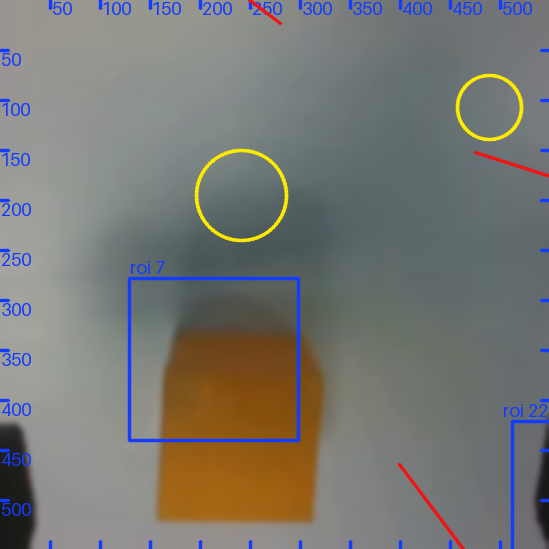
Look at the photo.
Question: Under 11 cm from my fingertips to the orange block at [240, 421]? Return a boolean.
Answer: true

